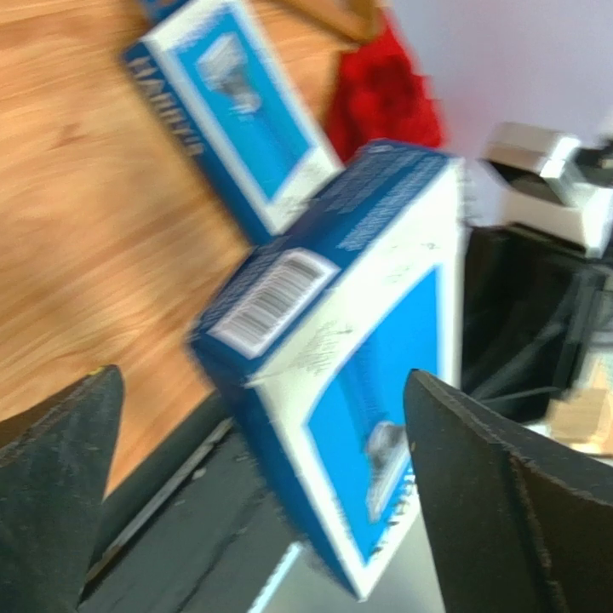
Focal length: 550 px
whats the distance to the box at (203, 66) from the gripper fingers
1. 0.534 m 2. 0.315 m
2.
